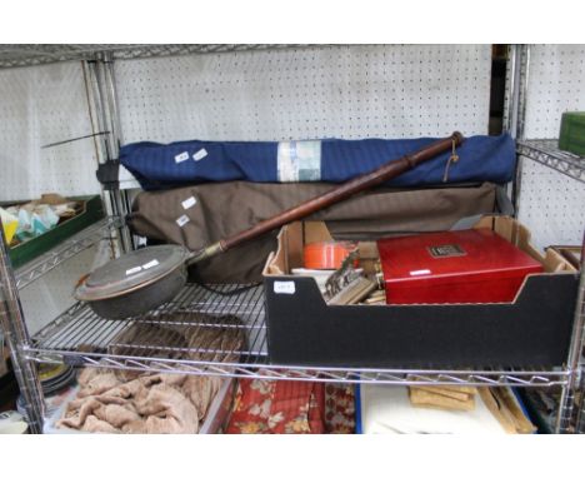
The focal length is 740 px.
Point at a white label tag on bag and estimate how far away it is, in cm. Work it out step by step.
Location: (299, 162)
Endpoints: (276, 168), (320, 154)
Size in the image = sqrt((320 - 276)^2 + (168 - 154)^2) = 46 px
Real size ≈ 9.2 cm
Distance from the camera = focal length * real size / size in the image = 740 * 9.2 / 46 = 148.0 cm
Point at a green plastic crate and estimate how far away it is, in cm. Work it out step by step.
Location: (58, 232)
Endpoints: (11, 262), (101, 203)
Size in the image = sqrt((101 - 11)^2 + (262 - 203)^2) = 108 px
Real size ≈ 21.8 cm
Distance from the camera = focal length * real size / size in the image = 740 * 21.8 / 108 = 149.4 cm
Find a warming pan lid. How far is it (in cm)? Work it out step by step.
Location: (131, 272)
Endpoints: (75, 294), (186, 249)
Size in the image = sqrt((186 - 75)^2 + (294 - 249)^2) = 120 px
Real size ≈ 22.1 cm
Distance from the camera = focal length * real size / size in the image = 740 * 22.1 / 120 = 136.3 cm
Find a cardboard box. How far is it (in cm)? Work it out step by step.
Location: (419, 324)
Endpoints: (266, 314), (571, 319)
Size in the image = sqrt((571 - 266)^2 + (319 - 314)^2) = 305 px
Real size ≈ 49.8 cm
Distance from the camera = focal length * real size / size in the image = 740 * 49.8 / 305 = 120.8 cm
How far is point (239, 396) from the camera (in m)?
1.509
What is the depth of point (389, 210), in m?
1.460
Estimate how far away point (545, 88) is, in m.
1.514
